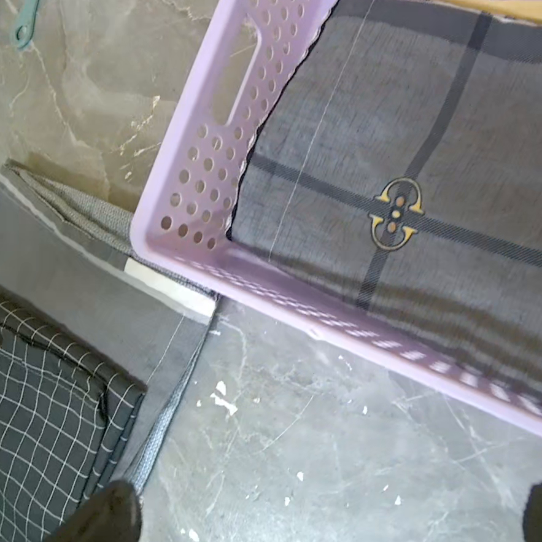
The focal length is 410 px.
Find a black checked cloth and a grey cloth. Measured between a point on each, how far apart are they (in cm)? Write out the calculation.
Black checked cloth: pixel (26, 458), depth ≈ 32.2 cm
Grey cloth: pixel (468, 154), depth ≈ 23.9 cm
Offset in the image plane ≈ 37.3 cm
Depth offset = 32.2 − 23.9 = 8.3 cm
Distance = √(offset in the image plane² + depth offset²) = √(37.3² + 8.3²) = 38.2 cm
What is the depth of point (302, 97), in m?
0.264
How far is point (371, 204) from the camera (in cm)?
25.1
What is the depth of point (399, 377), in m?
0.268
